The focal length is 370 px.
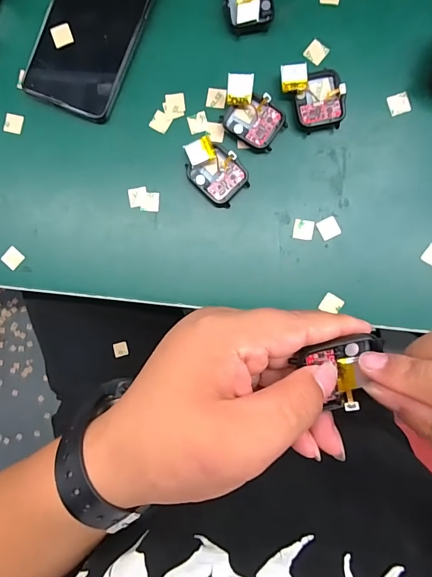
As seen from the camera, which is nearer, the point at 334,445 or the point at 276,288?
the point at 334,445

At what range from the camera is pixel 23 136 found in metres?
0.298

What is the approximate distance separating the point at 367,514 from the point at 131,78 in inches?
14.48

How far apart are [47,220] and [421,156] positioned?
31.2 cm

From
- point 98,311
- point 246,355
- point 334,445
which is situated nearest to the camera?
point 246,355

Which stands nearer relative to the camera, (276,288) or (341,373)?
(341,373)

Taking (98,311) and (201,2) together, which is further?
(98,311)

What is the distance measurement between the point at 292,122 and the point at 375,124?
0.219 feet

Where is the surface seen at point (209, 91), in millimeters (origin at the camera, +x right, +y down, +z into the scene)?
(-6, -164, 297)

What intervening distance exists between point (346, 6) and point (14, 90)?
0.285m

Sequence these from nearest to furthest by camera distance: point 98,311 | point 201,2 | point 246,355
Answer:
point 246,355 → point 201,2 → point 98,311

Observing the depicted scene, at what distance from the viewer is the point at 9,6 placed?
29.5 cm

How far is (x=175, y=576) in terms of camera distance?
198 mm

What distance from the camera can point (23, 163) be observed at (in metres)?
0.300

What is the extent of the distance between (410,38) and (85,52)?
0.261 metres

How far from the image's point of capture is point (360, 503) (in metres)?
0.273

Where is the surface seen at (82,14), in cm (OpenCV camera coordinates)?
(-10.9, -22.4, 27.9)

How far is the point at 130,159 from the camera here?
300 millimetres

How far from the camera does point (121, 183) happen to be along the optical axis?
300 mm

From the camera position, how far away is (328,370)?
0.624 feet

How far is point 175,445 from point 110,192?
0.216 m

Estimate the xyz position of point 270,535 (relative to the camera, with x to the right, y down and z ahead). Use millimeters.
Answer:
(32, 148, 234)

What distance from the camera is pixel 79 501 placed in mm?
175
